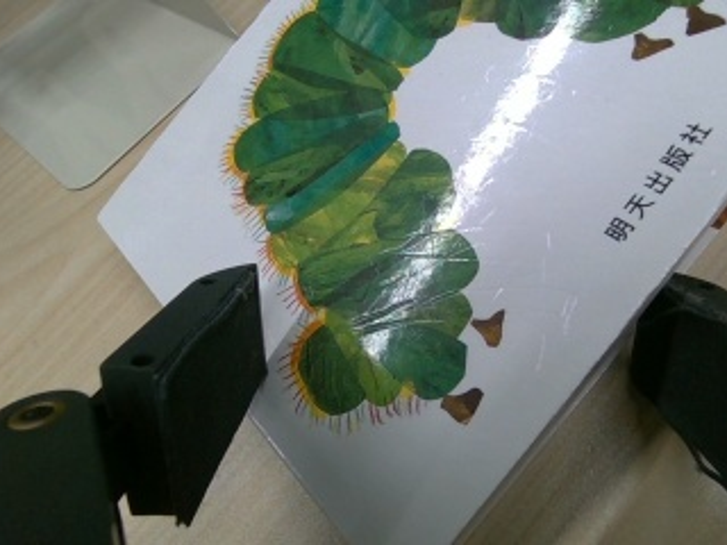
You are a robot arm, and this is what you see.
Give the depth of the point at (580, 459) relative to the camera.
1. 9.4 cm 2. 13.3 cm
1.
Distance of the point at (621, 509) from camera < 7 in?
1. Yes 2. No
1.
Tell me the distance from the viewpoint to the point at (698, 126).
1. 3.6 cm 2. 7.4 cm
2.
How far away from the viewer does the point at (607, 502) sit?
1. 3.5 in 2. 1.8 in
1.
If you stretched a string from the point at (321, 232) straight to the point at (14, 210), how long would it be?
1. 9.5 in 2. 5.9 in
2.
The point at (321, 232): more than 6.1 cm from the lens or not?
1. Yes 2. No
1.
